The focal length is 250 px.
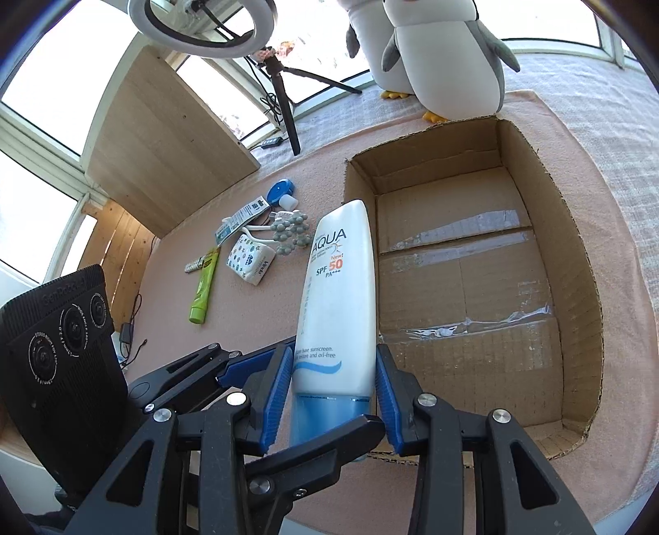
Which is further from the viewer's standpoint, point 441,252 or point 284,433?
point 284,433

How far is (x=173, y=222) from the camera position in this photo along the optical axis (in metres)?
0.68

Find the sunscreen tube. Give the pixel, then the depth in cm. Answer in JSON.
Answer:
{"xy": [335, 304], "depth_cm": 11.5}

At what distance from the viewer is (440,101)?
0.739ft

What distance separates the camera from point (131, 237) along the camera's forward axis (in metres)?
0.74

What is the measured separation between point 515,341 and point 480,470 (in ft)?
0.44

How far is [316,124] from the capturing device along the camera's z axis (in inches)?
17.55

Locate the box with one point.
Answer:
(577, 264)

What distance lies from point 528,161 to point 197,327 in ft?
1.67

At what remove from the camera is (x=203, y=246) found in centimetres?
50.5

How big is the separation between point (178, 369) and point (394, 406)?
131 millimetres

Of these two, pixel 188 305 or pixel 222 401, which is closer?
pixel 222 401

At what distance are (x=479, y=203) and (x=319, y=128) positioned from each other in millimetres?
364

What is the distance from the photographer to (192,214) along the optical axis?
643 millimetres

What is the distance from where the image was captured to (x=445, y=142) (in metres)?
0.20

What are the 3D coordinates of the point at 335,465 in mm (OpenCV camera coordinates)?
(2, 60, 69)

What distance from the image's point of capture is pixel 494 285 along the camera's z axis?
17.6cm

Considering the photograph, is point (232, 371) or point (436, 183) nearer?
point (232, 371)

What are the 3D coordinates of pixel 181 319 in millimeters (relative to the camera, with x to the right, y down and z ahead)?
(-308, 69, 454)
